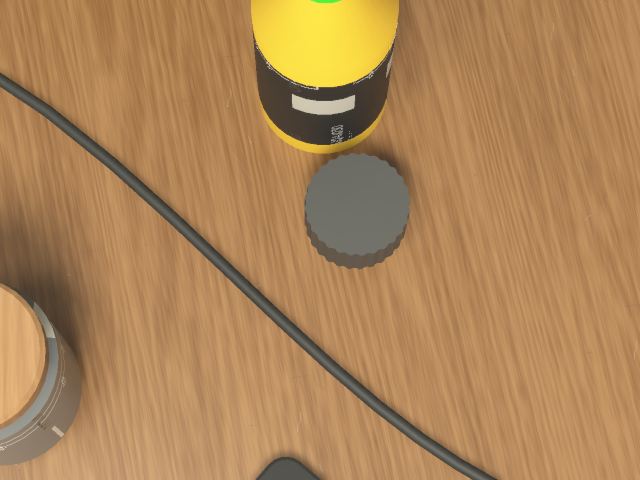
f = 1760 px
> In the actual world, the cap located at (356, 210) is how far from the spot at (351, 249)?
0.019 m
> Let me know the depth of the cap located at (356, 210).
0.823 m
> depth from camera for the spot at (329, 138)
0.835 m
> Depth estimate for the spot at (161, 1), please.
0.877 m
